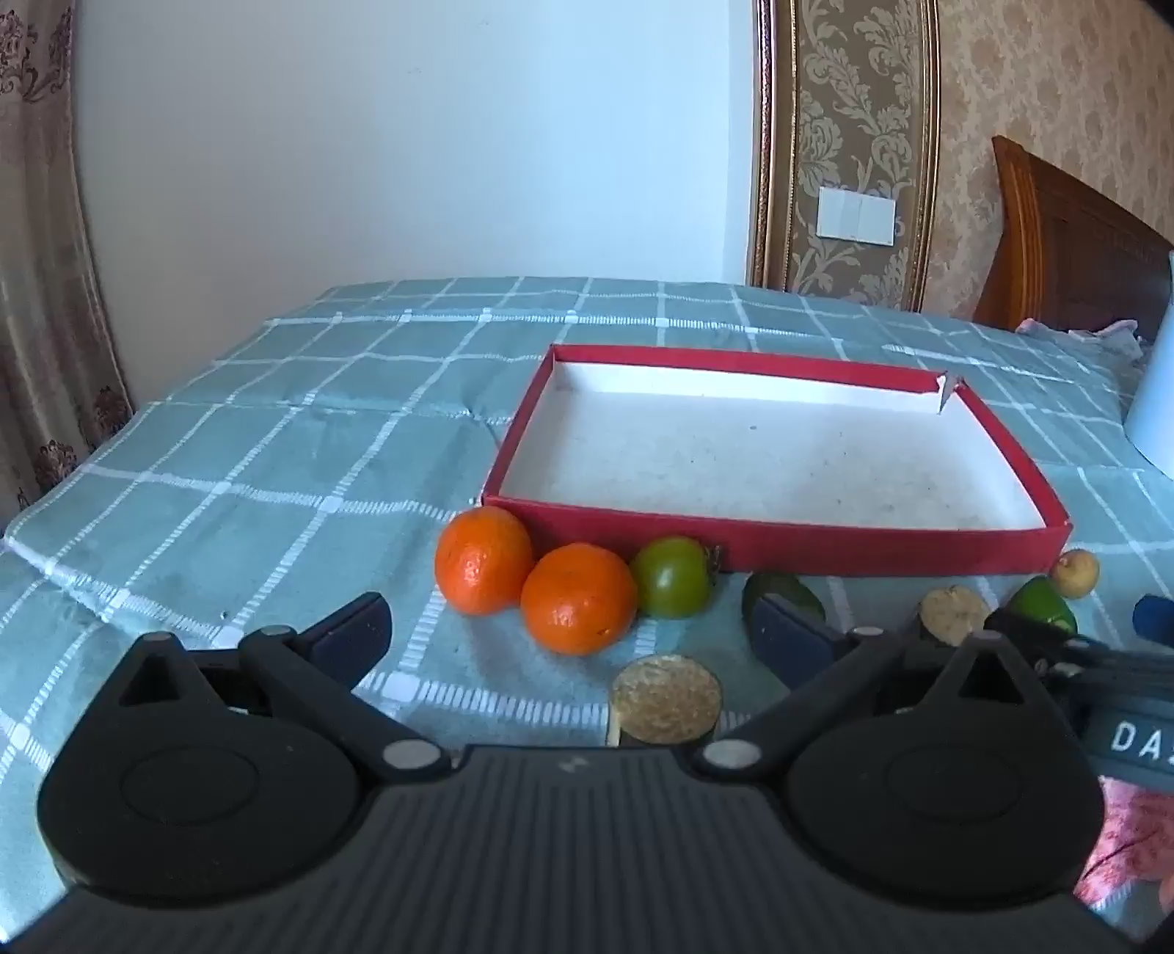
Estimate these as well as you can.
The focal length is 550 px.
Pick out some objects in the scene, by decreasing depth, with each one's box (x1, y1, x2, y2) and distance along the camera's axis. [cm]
red and white box: [483, 345, 1071, 576]; 30.9 cm
green lime: [630, 536, 713, 618]; 20.5 cm
orange fruit: [434, 506, 534, 615]; 20.3 cm
green lime: [741, 572, 826, 627]; 20.1 cm
orange fruit: [521, 543, 637, 655]; 18.9 cm
cut vegetable piece: [919, 585, 991, 647]; 17.2 cm
cut vegetable piece: [606, 654, 722, 746]; 14.8 cm

